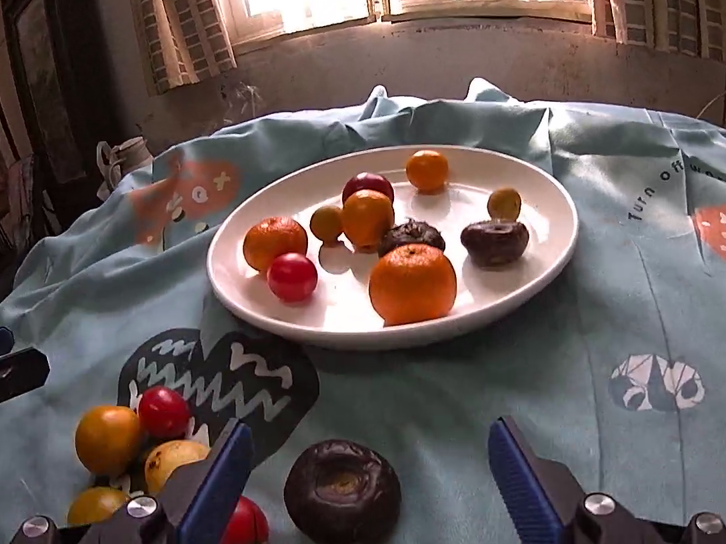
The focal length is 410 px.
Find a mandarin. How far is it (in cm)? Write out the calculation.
Pixel: (413, 282)
Endpoints: (368, 289), (455, 277)
Size in the image = √((455 − 368)² + (289 − 277)²) = 88 px
True size ≈ 4.4 cm
Distance = focal length × true size ÷ size in the image = 410 × 4.4 ÷ 88 = 20.5 cm
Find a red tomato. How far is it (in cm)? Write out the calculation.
Pixel: (291, 276)
Endpoints: (275, 259), (310, 295)
Size in the image = √((310 − 275)² + (295 − 259)²) = 50 px
True size ≈ 3.1 cm
Distance = focal length × true size ÷ size in the image = 410 × 3.1 ÷ 50 = 25.4 cm
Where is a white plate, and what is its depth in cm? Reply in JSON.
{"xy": [477, 173], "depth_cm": 33.2}
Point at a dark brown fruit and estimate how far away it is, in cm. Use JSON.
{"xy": [343, 493], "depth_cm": 14.1}
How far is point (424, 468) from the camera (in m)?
0.159
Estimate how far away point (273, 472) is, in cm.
17.2
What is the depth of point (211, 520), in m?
0.076
